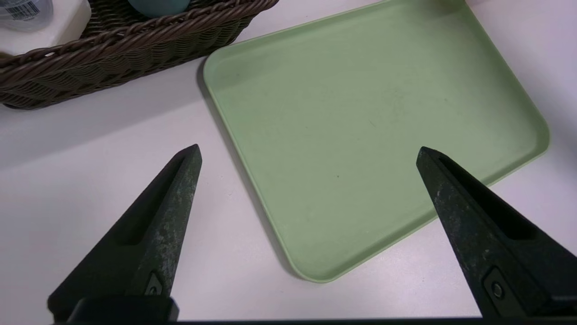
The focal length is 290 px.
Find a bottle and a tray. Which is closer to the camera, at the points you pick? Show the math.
Bottle: pixel (19, 18), depth ≈ 23.7 cm
Tray: pixel (383, 80), depth ≈ 35.8 cm
Comparison: 23.7 < 35.8
Closer to the camera: bottle
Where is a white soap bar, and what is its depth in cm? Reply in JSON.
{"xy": [70, 18], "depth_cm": 26.5}
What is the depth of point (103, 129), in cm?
28.7
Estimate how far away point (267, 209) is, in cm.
28.4
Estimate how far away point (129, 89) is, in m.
0.303
